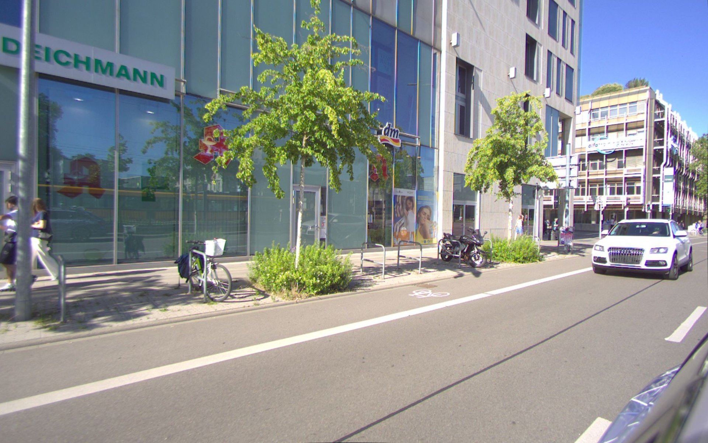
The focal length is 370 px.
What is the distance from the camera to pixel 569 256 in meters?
15.9

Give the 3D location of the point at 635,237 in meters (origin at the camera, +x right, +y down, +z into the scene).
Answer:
(8.03, 0.54, 10.29)

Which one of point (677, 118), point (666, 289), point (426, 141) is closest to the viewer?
point (666, 289)

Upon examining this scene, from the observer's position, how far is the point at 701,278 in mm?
9439

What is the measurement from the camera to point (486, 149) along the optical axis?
47.8 ft

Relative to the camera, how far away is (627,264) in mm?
10073

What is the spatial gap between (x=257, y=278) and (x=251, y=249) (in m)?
3.34

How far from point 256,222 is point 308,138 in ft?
13.8

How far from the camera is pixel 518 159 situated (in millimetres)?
15514

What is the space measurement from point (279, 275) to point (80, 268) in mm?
5021

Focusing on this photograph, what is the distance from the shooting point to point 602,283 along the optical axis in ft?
29.2

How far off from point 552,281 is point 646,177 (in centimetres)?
5841

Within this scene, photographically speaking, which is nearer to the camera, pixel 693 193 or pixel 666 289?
pixel 666 289

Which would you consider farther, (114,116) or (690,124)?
(690,124)

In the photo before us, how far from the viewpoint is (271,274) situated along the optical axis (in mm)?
7233

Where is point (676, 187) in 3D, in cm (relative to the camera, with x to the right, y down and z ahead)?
(5397, -472, 6028)

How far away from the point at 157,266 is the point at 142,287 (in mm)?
2369

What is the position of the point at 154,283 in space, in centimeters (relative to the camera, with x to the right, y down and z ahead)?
(-409, 134, 768)

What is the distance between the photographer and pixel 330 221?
13.3 metres

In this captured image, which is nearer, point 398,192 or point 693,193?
point 398,192

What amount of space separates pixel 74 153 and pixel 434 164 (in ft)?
45.6

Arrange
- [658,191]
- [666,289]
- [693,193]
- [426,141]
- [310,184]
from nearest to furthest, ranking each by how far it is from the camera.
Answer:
[666,289] < [310,184] < [426,141] < [658,191] < [693,193]

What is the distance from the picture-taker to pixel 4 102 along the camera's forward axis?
7.68m
